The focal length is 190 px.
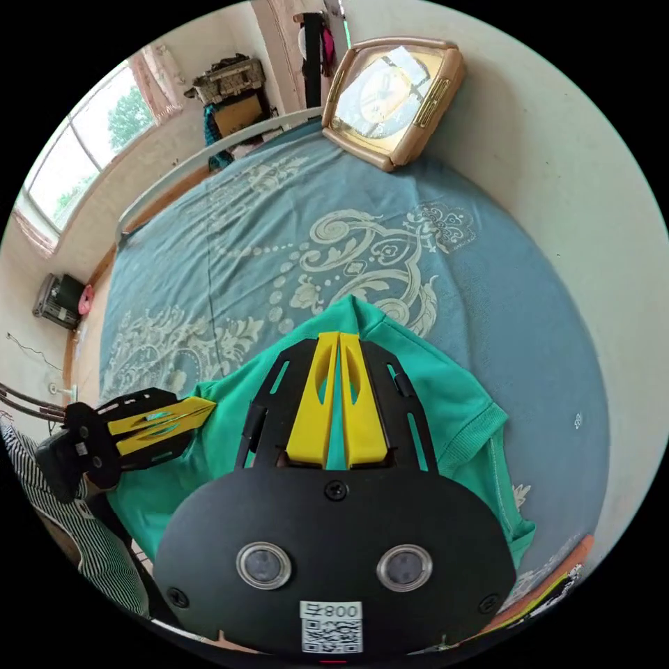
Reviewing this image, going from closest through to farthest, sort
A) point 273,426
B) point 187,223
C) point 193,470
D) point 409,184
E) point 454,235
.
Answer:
point 273,426 < point 193,470 < point 454,235 < point 409,184 < point 187,223

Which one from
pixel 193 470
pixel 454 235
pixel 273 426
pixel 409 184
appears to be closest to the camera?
pixel 273 426

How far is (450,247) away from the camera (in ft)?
0.748

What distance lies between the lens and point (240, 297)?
0.248 m

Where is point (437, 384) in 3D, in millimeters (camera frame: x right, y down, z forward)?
(96, 42, 169)

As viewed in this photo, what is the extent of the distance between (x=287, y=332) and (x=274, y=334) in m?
0.017

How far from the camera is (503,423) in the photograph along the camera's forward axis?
146 mm

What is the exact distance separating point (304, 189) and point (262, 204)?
0.279 ft

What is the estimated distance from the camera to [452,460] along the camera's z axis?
0.145 metres

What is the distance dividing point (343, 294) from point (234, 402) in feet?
0.574

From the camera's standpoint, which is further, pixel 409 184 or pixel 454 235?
pixel 409 184

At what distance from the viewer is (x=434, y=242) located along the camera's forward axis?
0.232m

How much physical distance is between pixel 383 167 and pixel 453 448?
467 mm

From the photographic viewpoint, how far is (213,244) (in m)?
0.293

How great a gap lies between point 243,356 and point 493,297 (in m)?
0.326

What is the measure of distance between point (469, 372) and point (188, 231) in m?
0.567

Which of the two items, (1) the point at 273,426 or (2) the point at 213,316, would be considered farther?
(2) the point at 213,316

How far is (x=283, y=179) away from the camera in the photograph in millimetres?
331

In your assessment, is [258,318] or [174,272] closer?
[258,318]

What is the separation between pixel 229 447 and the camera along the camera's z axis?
17.5 centimetres

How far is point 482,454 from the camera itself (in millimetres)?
145

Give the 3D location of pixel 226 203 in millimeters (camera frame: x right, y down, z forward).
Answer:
(-249, -305, 334)

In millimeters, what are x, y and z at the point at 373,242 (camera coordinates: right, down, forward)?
(50, -135, 248)
